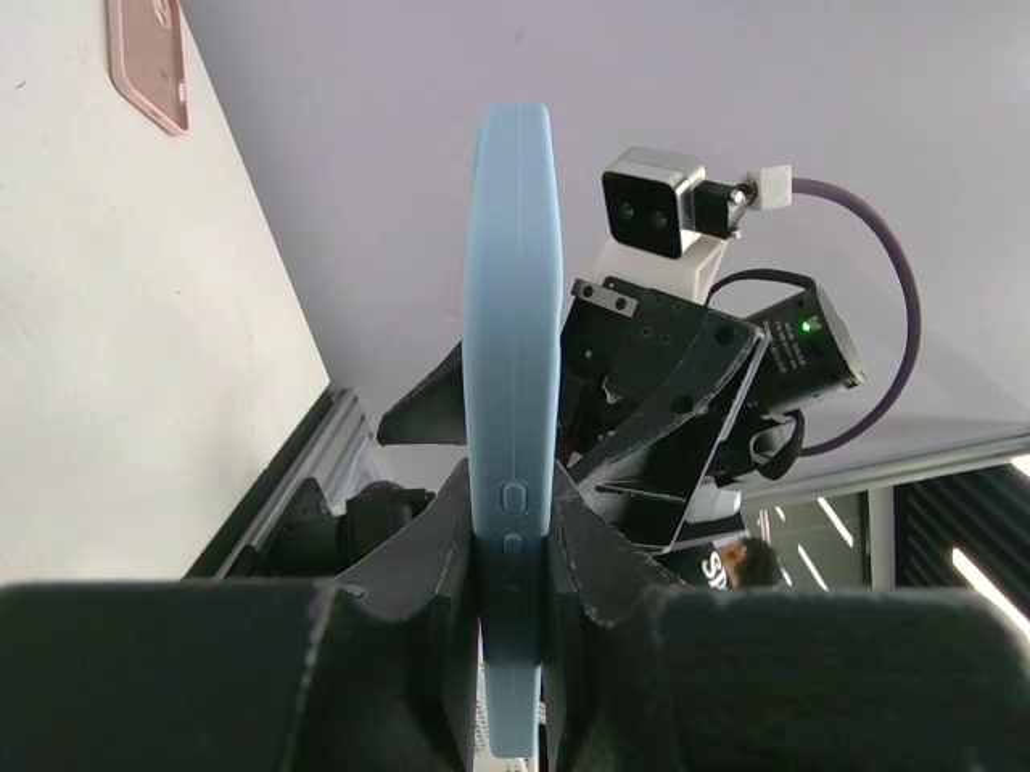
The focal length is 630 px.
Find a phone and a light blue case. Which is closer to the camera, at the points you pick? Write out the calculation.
Phone: pixel (148, 71), depth ≈ 54.3 cm
Light blue case: pixel (512, 261), depth ≈ 7.9 cm
Comparison: 7.9 < 54.3
Answer: light blue case
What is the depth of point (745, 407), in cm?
34.5
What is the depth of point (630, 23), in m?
0.665
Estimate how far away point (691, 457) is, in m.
0.261
